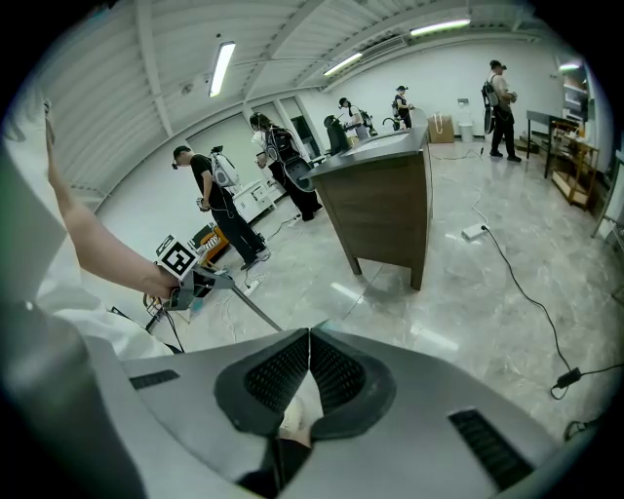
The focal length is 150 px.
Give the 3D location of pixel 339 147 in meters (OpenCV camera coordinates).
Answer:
(0.396, -1.586, 1.864)

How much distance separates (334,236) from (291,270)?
0.563 meters

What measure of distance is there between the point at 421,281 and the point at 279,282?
1151 millimetres

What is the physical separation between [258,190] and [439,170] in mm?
3249

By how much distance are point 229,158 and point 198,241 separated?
78.20 inches

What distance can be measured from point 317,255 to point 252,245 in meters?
1.029

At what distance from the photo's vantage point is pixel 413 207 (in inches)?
17.72

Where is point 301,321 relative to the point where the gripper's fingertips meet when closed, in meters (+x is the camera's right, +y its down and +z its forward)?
(-0.069, 0.400, 0.867)

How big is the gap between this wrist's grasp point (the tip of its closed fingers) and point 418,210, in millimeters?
554

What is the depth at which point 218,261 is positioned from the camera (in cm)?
264.0

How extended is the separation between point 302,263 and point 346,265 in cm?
45.4

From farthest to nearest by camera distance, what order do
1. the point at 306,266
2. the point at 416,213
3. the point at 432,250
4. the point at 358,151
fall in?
the point at 306,266, the point at 432,250, the point at 358,151, the point at 416,213

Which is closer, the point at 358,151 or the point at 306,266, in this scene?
the point at 358,151

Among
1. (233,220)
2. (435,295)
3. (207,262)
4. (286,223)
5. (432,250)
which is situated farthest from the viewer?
(286,223)

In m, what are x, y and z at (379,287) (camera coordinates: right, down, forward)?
(0.427, 0.206, 0.885)

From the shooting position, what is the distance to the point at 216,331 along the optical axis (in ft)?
4.107

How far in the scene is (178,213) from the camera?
239.7 cm

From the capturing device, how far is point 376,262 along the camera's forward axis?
1.033 meters

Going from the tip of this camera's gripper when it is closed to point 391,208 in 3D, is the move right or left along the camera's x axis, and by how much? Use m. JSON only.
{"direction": "right", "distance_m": 0.309}

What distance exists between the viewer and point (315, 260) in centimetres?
136.6

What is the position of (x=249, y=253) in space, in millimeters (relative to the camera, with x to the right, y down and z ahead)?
(-828, -25, 1835)

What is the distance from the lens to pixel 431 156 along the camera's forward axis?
1.952 m

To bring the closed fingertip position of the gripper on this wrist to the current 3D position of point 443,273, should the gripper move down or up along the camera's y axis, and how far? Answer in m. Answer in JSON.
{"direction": "down", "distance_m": 0.054}

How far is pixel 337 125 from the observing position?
2.133 ft

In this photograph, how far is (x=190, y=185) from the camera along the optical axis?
238.9cm

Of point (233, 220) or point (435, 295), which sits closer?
point (435, 295)

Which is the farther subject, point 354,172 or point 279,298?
point 279,298
